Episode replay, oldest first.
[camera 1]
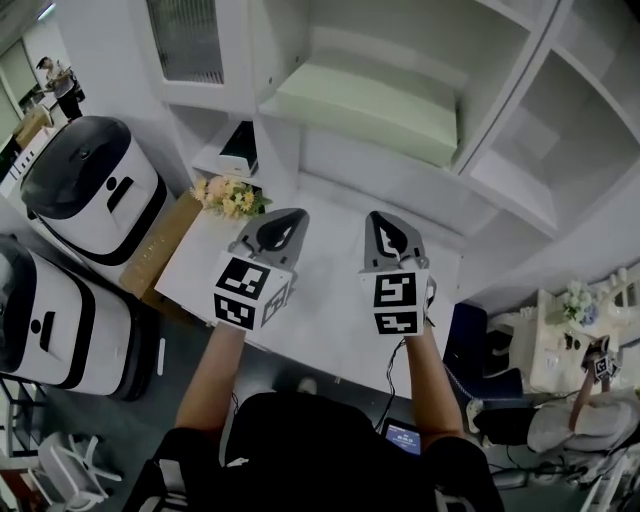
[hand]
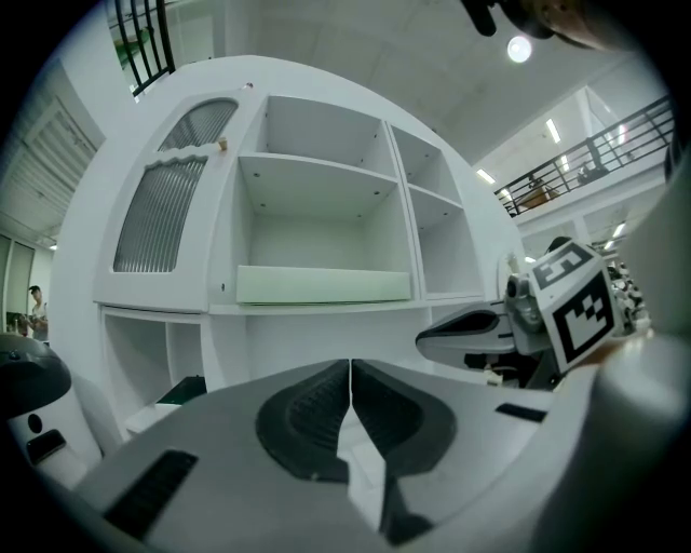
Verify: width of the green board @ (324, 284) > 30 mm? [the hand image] Yes
